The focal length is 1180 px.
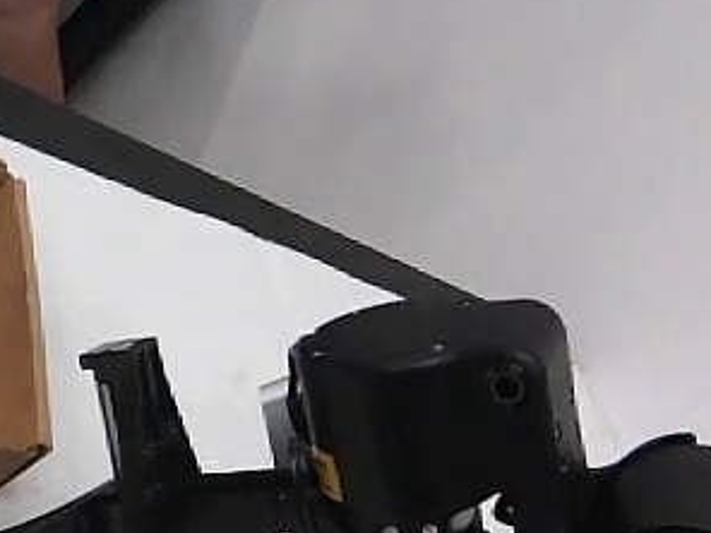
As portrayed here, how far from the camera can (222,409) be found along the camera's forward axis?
61.2 cm

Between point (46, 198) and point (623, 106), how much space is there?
24.25 inches

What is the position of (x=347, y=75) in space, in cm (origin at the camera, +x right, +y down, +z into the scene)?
(-1.0, -21.6, 135.7)

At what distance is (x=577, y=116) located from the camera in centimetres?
110.8

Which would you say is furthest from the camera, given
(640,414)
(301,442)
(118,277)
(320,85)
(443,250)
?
(320,85)

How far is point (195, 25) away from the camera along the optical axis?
1.61 metres

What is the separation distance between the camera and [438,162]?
1219mm

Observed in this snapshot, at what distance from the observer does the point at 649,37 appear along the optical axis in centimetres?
107.2

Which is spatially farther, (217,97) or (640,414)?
(217,97)

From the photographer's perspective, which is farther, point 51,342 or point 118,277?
point 118,277

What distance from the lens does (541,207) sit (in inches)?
43.75

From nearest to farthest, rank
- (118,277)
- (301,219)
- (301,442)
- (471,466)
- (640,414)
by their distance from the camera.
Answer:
(471,466) → (301,442) → (118,277) → (301,219) → (640,414)

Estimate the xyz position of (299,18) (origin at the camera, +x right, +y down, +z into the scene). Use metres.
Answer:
(-0.068, -0.298, 1.445)

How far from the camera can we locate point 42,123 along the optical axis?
2.149ft

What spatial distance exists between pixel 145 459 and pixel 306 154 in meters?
1.02

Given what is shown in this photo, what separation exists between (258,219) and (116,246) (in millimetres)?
154

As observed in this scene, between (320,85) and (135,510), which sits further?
(320,85)

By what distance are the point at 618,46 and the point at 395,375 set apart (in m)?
0.83

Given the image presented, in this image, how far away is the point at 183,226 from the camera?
696 millimetres

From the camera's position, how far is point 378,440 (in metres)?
0.34

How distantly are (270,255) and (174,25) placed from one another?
970 mm

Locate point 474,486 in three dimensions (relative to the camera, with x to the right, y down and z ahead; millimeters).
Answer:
(34, 63, 338)

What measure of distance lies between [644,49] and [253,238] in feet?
1.60
